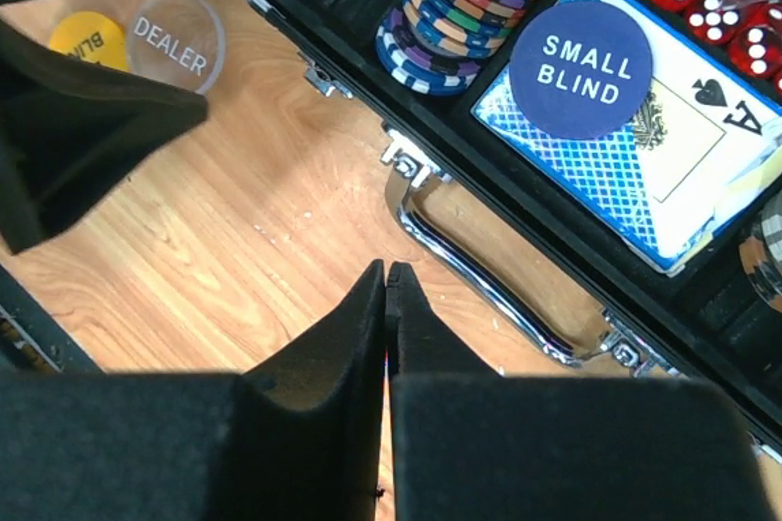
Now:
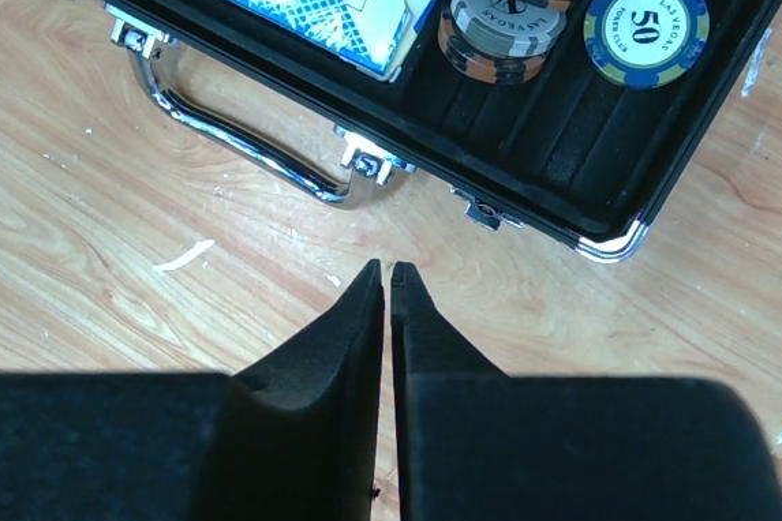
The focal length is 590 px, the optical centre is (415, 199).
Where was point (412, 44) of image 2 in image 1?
[705, 246]
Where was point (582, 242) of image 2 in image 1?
out of view
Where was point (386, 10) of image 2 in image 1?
[691, 210]
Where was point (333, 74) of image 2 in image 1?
[607, 251]
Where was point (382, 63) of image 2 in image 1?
[669, 259]
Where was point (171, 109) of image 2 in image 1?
[407, 224]
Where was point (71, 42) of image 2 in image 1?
[311, 125]
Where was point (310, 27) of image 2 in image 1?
[599, 202]
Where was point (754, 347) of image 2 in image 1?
out of view
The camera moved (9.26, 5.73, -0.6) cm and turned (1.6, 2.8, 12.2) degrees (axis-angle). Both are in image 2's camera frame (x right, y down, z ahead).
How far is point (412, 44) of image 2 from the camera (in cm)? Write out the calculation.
Same point in image 1: (705, 246)
Lens distortion: small
With the camera's turn undone = (705, 246) rotated by (-1.6, -2.8, -12.2) degrees = (676, 203)
Shift in x = 676 - 412 = 264 px
Pixels from centre = 676 - 415 = 261 px
Depth = (focal length · move right - pixels from centre · move ahead) / shift = (590 · 9.26 - 261 · (-0.6)) / 264 = (5463.4 - (-156.6)) / 264 = 5620 / 264 = 21.3 cm
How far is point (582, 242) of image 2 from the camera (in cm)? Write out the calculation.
Same point in image 1: out of view, so can't triangulate
Depth ≈ 20.0 cm
